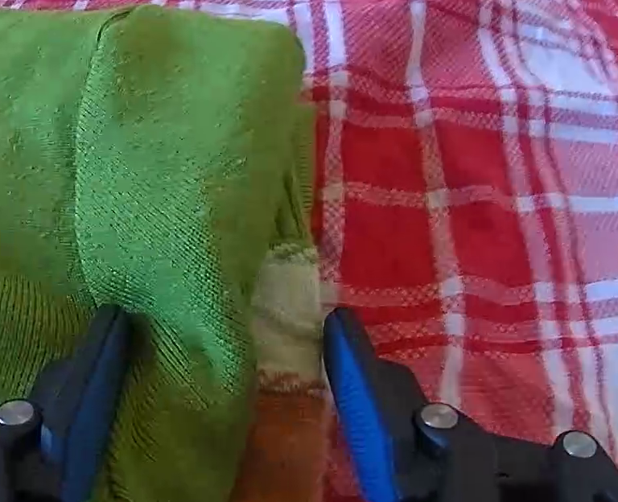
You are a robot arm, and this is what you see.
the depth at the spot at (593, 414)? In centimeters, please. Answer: around 13.6 centimetres
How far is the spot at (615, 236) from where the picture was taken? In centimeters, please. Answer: around 17.1 centimetres
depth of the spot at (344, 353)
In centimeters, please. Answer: around 10.4 centimetres
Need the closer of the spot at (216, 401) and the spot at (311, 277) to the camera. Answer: the spot at (216, 401)
